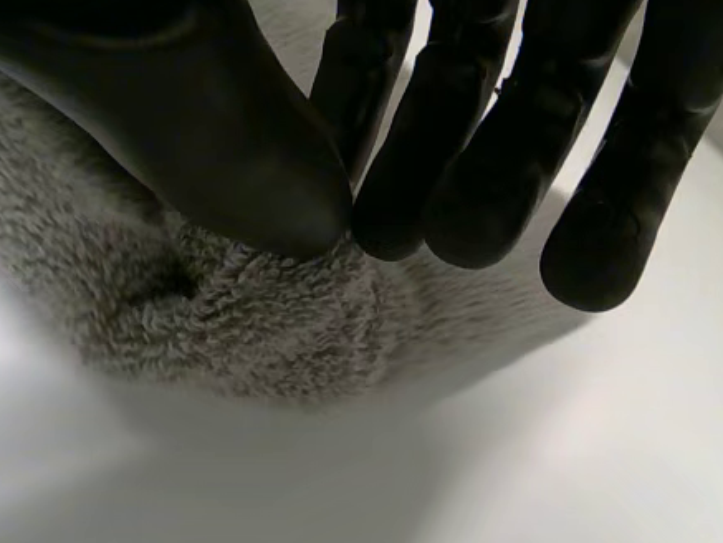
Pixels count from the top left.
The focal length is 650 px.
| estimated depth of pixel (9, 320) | 14.7 centimeters |
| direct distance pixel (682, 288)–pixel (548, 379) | 16.5 centimeters |
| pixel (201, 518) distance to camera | 13.8 centimeters |
